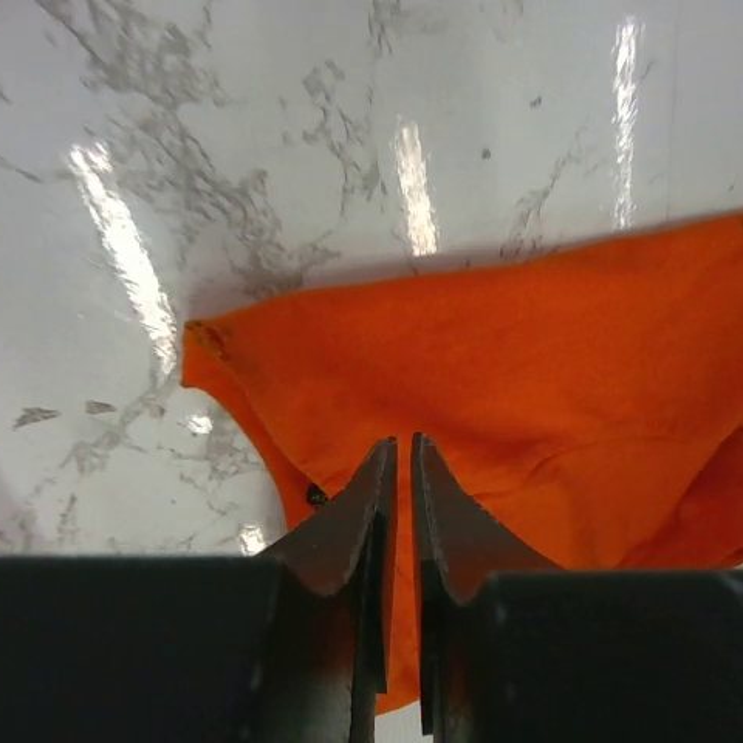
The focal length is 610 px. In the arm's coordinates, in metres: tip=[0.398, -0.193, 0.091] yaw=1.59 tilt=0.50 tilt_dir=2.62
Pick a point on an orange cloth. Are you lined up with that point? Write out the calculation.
Orange cloth: pixel (669, 398)
Going straight down, the gripper lands at: (350, 347)
Offset right in the picture ≈ 0.140 m
Offset up in the picture ≈ -0.044 m
Picture right, in the arm's axes = (cos(yaw), sin(yaw)) = (cos(1.59), sin(1.59)) = (-0.019, 1.000)
Picture up, in the arm's axes = (-sin(yaw), cos(yaw)) = (-1.000, -0.019)
Move = offset right · picture right + offset up · picture up = 0.140 · (-0.019, 1.000) + (-0.044) · (-1.000, -0.019) = (0.041, 0.141) m
New position = tip + move = (0.398, -0.193) + (0.041, 0.141) = (0.439, -0.052) m
Length of the move = √(0.041² + 0.141²) = 0.147 m
Lined up (within 0.02 m)? 0.147 ≥ 0.02, so no
